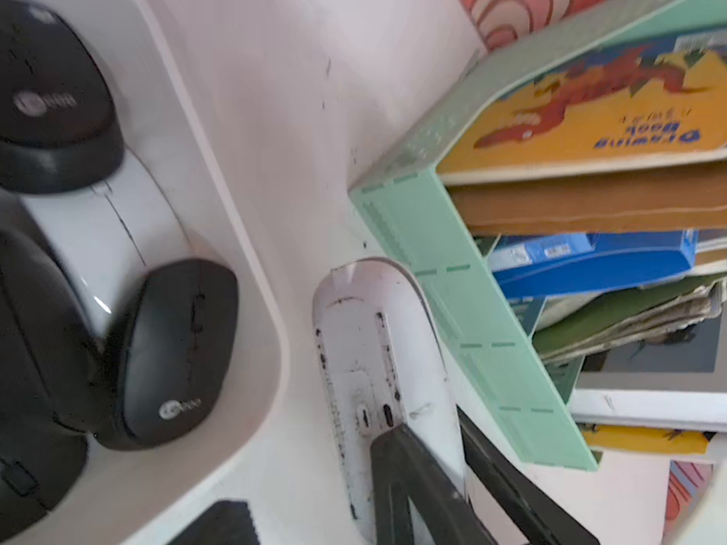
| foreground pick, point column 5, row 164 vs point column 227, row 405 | point column 5, row 164 |
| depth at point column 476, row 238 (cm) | 41.5 |
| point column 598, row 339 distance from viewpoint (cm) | 42.1 |
